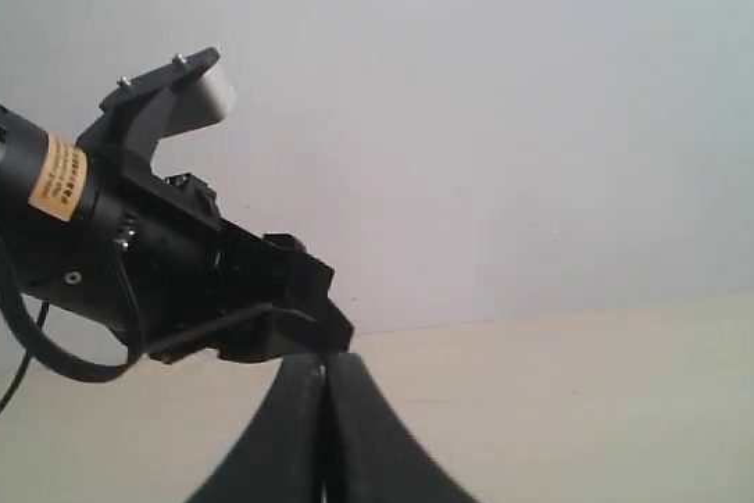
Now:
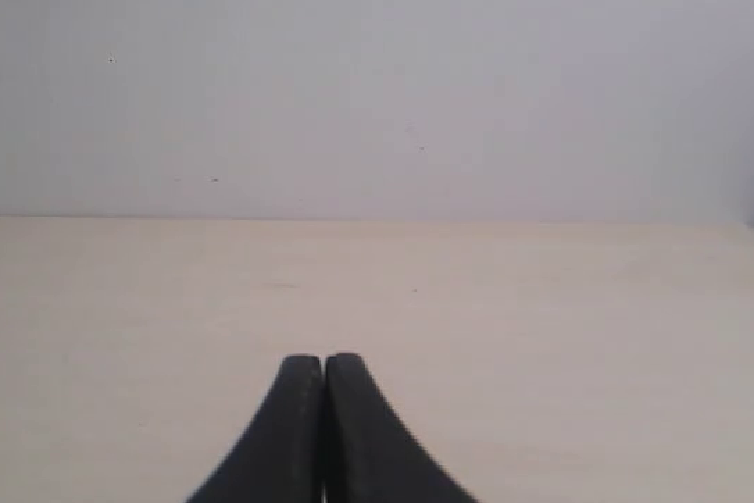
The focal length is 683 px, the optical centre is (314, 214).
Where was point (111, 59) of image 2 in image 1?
[249, 207]
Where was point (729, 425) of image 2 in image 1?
out of view
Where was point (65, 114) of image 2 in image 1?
hidden
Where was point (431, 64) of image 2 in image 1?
[548, 162]
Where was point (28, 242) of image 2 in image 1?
[197, 382]
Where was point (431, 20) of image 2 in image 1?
[540, 122]
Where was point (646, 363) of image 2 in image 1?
out of view
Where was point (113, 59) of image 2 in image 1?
[250, 207]
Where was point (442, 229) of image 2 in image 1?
[591, 321]
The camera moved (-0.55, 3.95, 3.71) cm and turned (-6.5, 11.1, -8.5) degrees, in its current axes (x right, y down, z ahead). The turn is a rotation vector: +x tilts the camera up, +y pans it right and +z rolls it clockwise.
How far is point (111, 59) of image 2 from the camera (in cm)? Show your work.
Match in image 1: (249, 207)
Lens distortion: small
With the camera's turn undone = (249, 207) rotated by (6.5, -11.1, 8.5) degrees = (118, 107)
Disparity in y = 107 − 59 = 48 px
Pixels from centre = 107 − 214 = -107 px
Depth = (focal length × move down − pixels from centre × move ahead) ÷ disparity = (683 × 3.95 − (-107) × 3.71) ÷ 48 = (2697.85 − (-396.97)) ÷ 48 = 3094.82 ÷ 48 = 64.5 cm
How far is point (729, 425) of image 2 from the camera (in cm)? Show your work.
Match in image 1: out of view, so can't triangulate
Depth ≈ 44.5 cm
